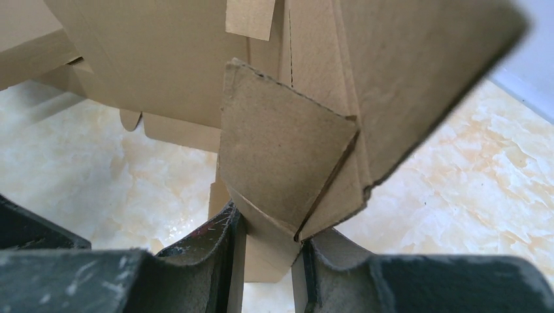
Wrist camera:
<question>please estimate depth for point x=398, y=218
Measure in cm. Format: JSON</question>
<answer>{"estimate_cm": 28.2}</answer>
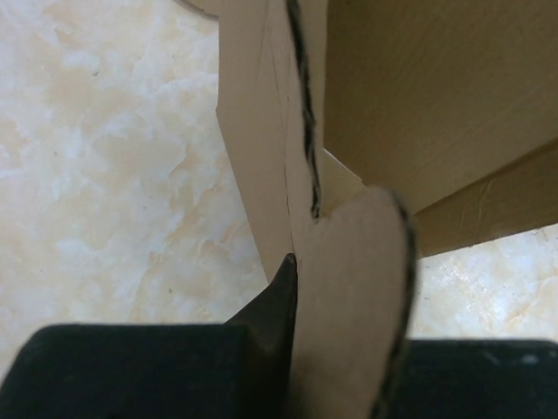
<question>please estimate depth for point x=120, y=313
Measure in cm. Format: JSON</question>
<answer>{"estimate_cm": 26.0}</answer>
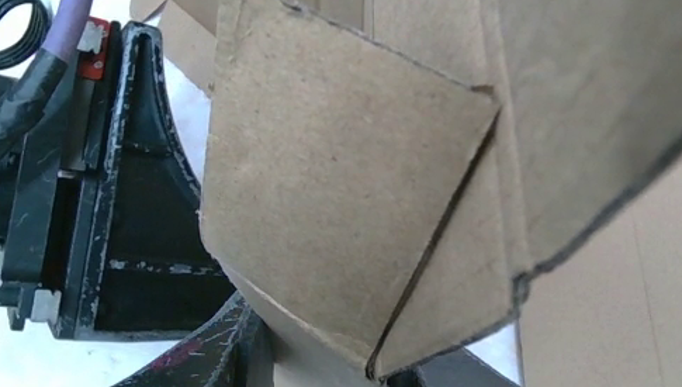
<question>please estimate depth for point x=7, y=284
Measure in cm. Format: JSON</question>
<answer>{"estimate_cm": 16.7}</answer>
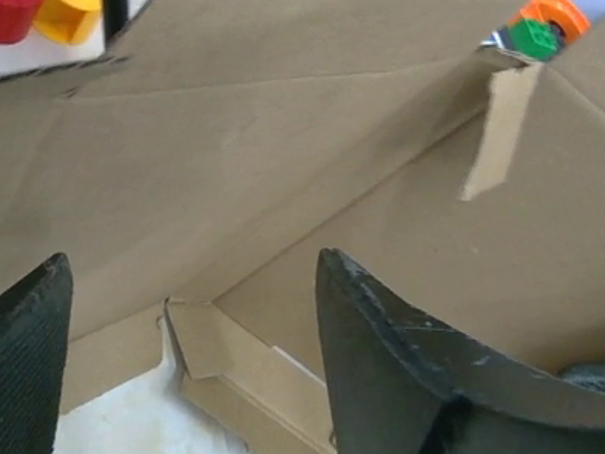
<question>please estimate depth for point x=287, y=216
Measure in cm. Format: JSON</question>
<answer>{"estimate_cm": 26.4}</answer>
